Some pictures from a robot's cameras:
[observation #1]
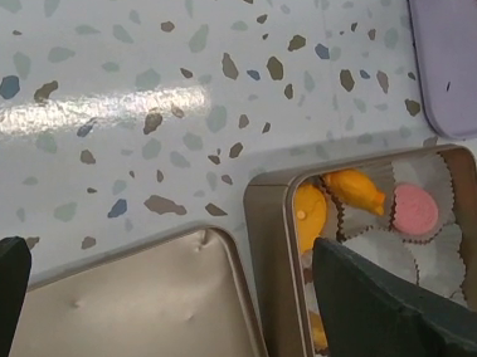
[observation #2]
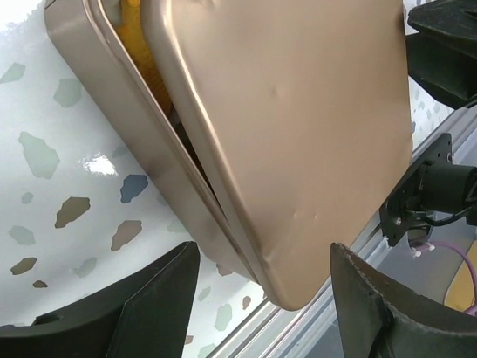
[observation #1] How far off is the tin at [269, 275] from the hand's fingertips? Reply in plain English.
The distance separating the tin at [269, 275] from the fingertips is 213 mm.
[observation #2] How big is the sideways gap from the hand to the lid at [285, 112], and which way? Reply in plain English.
Measured left/right from the fingertips, the lid at [285, 112] sits 10 mm right.
